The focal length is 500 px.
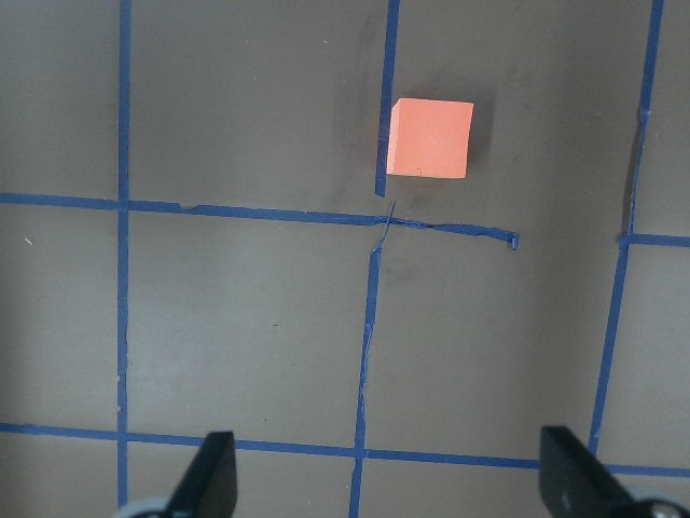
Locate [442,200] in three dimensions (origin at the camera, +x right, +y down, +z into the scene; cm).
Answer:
(9.1, -5.8, 47.6)

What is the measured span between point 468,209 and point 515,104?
105mm

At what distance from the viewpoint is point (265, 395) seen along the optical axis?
507mm

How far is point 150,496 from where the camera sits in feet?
1.726

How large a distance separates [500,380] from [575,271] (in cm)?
12.9

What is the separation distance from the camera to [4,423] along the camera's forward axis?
0.517m

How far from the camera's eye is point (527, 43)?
45.4cm

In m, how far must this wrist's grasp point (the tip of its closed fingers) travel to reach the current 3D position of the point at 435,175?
0.294

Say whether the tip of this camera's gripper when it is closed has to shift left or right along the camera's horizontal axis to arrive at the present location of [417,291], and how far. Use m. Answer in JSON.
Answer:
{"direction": "right", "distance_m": 0.057}

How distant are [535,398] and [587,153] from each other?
24.4 cm

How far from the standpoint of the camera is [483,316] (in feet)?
1.613

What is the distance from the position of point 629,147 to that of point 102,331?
538 mm

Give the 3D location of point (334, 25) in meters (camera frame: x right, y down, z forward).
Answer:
(-0.011, -0.214, 0.454)

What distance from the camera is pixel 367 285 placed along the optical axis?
0.489 m

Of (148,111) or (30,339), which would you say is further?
(30,339)

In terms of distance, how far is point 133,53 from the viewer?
460mm

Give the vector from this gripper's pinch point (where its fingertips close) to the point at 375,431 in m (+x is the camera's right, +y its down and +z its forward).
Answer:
(0.018, 0.116, 0.350)

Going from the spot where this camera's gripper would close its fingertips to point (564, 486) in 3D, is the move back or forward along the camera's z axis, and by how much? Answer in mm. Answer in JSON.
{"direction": "back", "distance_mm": 32}

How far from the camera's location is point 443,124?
0.409 meters

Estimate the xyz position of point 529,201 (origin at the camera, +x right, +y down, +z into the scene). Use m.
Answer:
(0.174, -0.057, 0.475)

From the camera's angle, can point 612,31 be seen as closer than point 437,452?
Yes

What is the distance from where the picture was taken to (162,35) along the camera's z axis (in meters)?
0.457

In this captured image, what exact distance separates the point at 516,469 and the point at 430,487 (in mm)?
91
